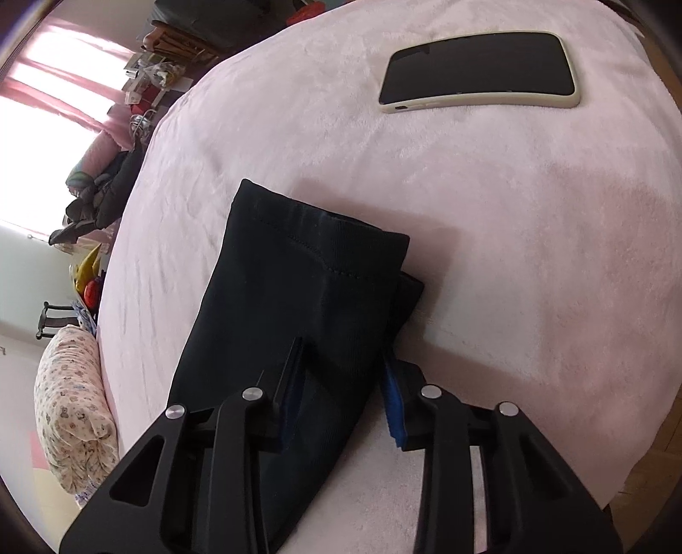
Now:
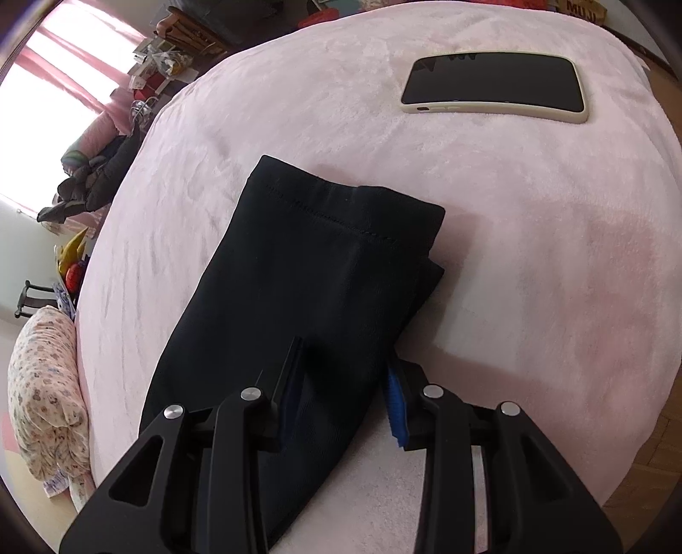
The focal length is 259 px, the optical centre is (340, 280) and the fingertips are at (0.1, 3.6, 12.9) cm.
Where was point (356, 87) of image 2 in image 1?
[335, 90]
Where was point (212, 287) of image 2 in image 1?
[213, 306]
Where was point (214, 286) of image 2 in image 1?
[215, 305]
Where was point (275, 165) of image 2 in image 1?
[253, 190]
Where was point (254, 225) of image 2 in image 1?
[241, 250]
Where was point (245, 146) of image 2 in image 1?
[236, 160]
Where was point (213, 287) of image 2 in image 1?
[215, 306]
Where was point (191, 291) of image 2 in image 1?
[196, 309]
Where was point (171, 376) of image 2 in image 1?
[185, 388]
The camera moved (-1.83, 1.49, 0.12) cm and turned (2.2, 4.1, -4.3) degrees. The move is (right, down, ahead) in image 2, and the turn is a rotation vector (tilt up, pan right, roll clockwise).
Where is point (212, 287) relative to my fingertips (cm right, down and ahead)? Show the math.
Same point in image 1: (213, 306)
Lens distortion: too large to triangulate
Estimated depth ≈ 15.4 cm
Right of the camera ≈ -8.3 cm
Down from the camera ≈ 0.5 cm
From the fingertips = (right, down, depth) − fingertips = (-8.3, 0.5, 15.4) − (0.1, 3.6, 12.9) = (-8.4, -3.1, 2.5) cm
Between the fingers? no
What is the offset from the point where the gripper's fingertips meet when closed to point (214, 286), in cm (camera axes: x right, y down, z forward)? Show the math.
Same point in image 1: (215, 305)
Lens distortion: too large to triangulate
Estimated depth ≈ 15.3 cm
Right of the camera ≈ -8.1 cm
Down from the camera ≈ 0.4 cm
From the fingertips = (right, down, depth) − fingertips = (-8.1, 0.4, 15.3) − (0.1, 3.6, 12.9) = (-8.2, -3.2, 2.4) cm
Between the fingers? no
